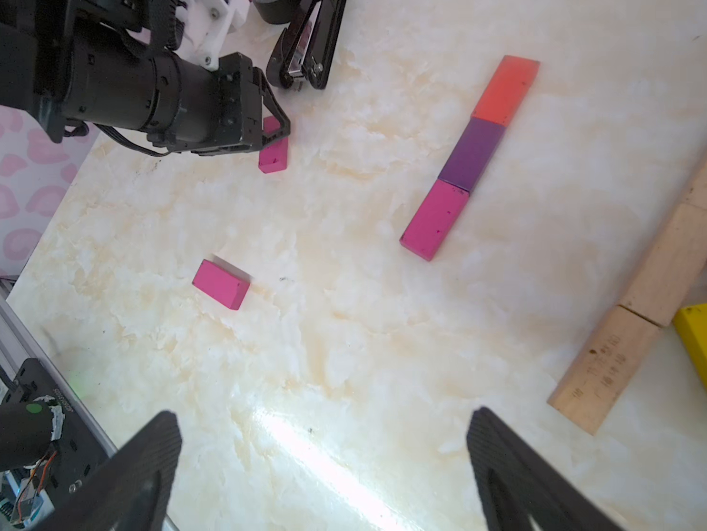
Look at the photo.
Which has less clearance from the photo's bottom edge, the laid pink block near 427,230 or the orange block near 516,73?
[A] the laid pink block
[B] the orange block
A
Of the two upright gridlines in a rule-of-thirds overlay, which one, left or right, is closer to the orange block near 516,73?
[A] left
[B] right
B
Looking from the bottom of the picture upward, is the orange block near 516,73 seen later than the laid pink block near 427,230?
[A] no
[B] yes
B
Should a planner that only sees the right half of the picture be able to grasp the orange block near 516,73?
[A] yes
[B] no
A
